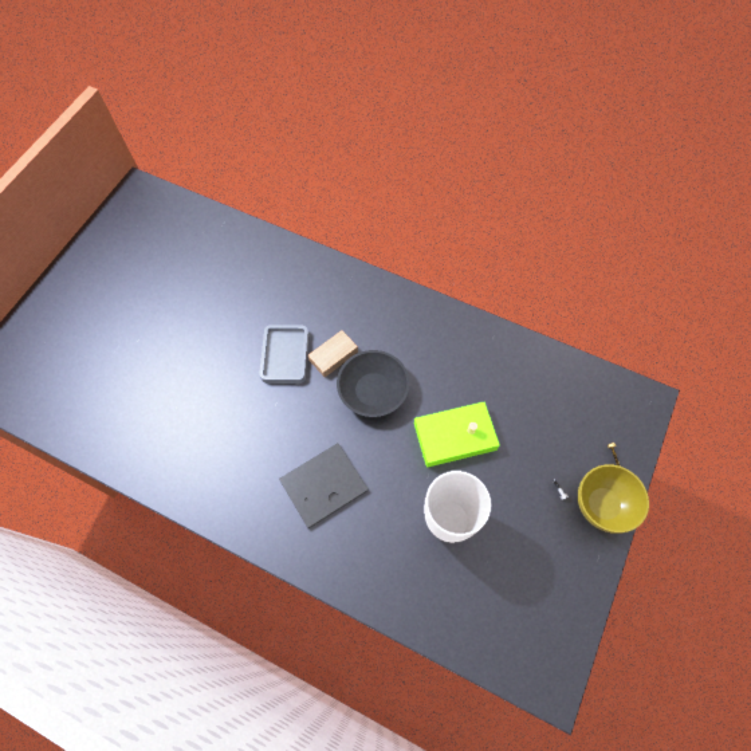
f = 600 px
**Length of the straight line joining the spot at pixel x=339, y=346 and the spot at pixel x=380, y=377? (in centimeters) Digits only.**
8.7

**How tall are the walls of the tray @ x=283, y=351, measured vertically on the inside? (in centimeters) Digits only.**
1.2

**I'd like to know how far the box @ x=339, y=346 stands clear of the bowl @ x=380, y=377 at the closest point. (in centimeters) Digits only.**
1.5

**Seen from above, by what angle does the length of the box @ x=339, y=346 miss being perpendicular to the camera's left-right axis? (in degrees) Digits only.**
51

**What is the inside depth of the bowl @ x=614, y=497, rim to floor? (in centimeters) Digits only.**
4.1

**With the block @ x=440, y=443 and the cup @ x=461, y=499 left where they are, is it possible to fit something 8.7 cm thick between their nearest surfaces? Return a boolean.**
false

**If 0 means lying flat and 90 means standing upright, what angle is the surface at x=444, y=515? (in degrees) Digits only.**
0

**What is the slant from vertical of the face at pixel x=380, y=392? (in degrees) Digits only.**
90

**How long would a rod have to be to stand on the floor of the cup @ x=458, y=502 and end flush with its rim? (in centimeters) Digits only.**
12.6

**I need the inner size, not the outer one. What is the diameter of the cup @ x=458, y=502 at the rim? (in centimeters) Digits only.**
8.3

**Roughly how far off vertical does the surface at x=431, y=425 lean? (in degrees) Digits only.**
90

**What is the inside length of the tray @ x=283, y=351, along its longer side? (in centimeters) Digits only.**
9.3

